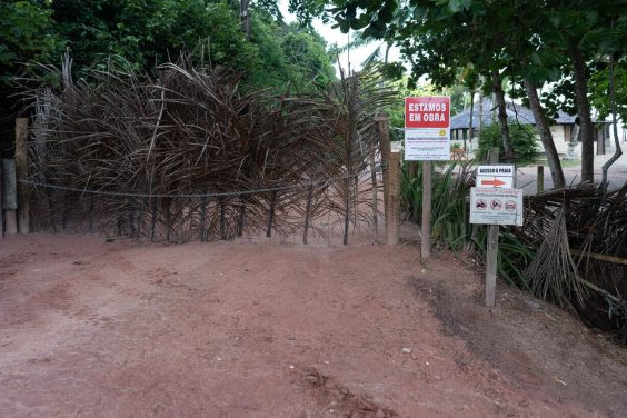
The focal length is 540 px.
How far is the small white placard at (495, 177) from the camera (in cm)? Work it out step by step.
Edge pixels: (475, 175), (515, 176)
Actual size ≈ 35.9 cm
Size in pixels = √((515 − 475)² + (176 − 175)²) = 40 px
Distance from the camera = focal length × actual size / size in pixels = 540 × 35.9 / 40 = 484.6 cm
